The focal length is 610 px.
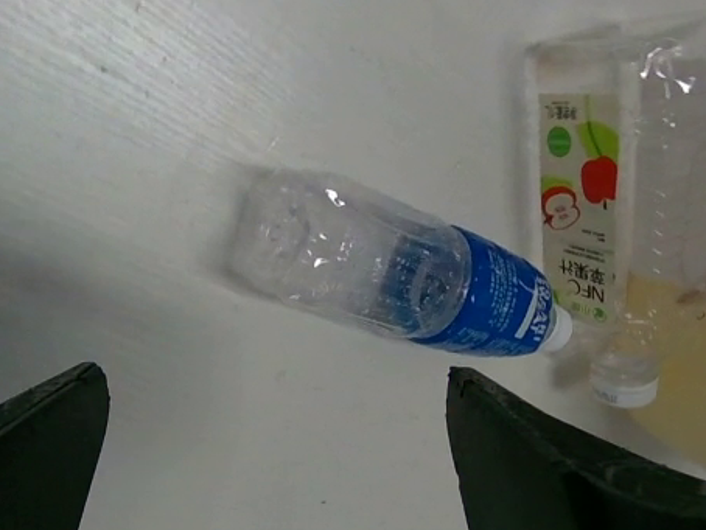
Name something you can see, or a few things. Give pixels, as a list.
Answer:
- clear blue-labelled bottle [411, 272]

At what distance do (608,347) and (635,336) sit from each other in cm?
2.0

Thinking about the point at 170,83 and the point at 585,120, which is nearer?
the point at 170,83

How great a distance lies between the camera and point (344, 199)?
321 millimetres

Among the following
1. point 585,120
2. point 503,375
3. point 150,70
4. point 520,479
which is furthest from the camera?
point 503,375

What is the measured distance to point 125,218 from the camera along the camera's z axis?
0.868ft

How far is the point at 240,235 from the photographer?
29.5 centimetres

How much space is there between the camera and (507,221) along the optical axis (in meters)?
0.385

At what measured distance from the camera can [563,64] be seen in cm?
36.5

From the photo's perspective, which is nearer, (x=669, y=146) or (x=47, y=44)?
(x=47, y=44)

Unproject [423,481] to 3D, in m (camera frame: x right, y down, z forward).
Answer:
(0.048, 0.145, 0.406)

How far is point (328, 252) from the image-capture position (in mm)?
323

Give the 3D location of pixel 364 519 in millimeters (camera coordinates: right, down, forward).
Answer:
(8, 166, 388)

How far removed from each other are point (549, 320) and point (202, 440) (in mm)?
198

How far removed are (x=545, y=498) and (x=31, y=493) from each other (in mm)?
86

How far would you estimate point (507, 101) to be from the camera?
0.361 metres

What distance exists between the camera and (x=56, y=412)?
4.44 inches

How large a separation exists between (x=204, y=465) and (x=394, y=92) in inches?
8.64
